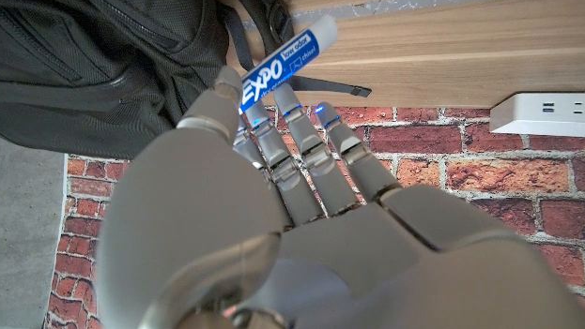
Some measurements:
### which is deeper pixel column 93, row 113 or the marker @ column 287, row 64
pixel column 93, row 113

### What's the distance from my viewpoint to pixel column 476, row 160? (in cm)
around 43.0 centimetres

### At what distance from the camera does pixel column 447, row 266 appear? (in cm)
around 5.1 centimetres

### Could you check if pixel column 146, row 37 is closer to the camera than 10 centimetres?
no

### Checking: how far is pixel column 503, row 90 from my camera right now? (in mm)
around 359 millimetres

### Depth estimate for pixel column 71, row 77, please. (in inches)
around 6.7 inches

